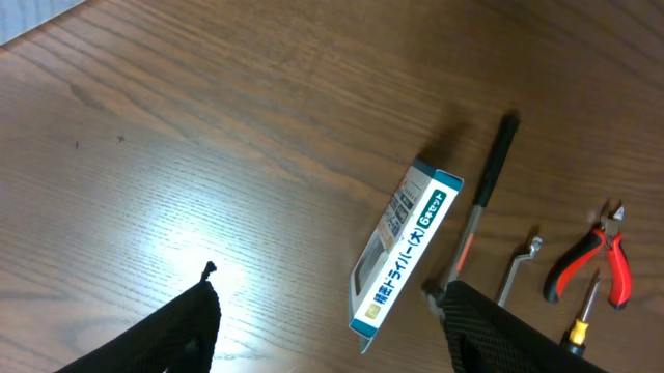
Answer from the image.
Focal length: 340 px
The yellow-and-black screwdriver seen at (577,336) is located thirty-six centimetres from the end effector's fingertips.
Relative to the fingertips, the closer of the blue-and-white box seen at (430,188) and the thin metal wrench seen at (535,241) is the blue-and-white box.
